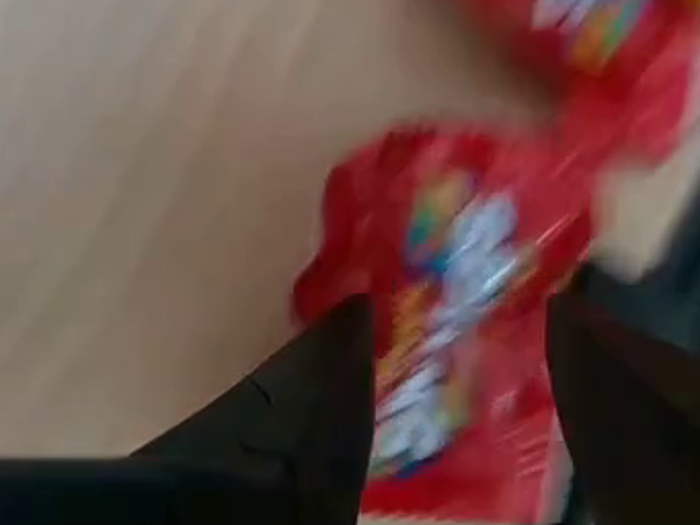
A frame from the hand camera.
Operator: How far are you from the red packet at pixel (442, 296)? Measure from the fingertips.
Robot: 11 millimetres
